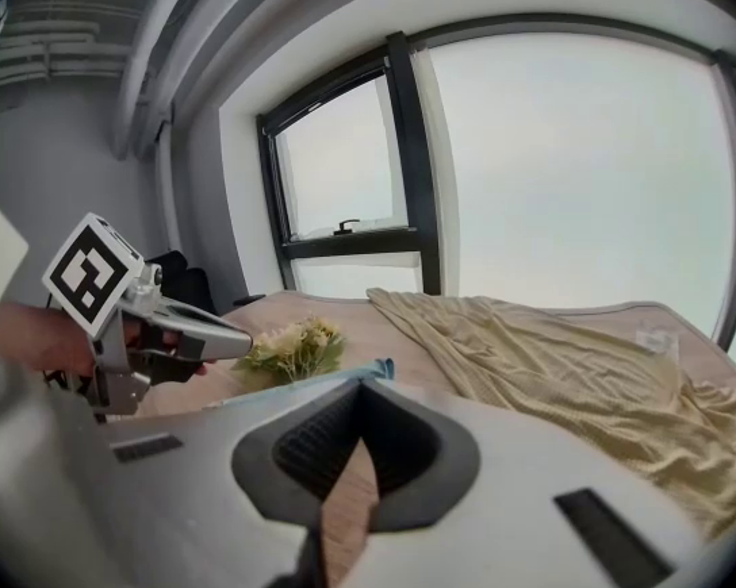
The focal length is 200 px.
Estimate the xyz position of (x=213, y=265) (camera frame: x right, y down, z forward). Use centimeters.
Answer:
(-105.2, -17.8, 116.9)

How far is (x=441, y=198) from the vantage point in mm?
731

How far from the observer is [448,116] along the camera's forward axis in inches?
24.52

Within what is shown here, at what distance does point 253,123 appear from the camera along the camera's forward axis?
90.4cm

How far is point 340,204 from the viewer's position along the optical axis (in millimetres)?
1004

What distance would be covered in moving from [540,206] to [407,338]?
0.719 m

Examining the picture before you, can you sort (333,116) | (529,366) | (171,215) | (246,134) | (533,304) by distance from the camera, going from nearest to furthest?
1. (529,366)
2. (533,304)
3. (333,116)
4. (246,134)
5. (171,215)

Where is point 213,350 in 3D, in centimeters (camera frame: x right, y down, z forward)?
(-12.7, 4.9, 14.2)

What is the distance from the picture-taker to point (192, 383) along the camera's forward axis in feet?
1.078

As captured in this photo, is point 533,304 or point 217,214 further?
point 217,214

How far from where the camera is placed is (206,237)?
111.1 cm

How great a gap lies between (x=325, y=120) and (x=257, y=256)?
33.04 inches

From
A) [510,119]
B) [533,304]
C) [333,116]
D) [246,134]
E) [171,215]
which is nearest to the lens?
[510,119]

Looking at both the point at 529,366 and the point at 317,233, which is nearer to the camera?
the point at 529,366

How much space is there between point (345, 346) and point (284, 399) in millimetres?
354

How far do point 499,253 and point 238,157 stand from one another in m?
1.405

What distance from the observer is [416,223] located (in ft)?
2.514

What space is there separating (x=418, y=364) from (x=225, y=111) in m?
1.486

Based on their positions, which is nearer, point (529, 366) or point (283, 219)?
point (529, 366)

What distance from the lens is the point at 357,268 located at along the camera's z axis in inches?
42.09

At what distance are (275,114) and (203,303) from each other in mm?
1204

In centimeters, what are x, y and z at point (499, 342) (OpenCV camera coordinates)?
(24.1, 9.2, 33.9)

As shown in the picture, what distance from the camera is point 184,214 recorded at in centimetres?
117.8
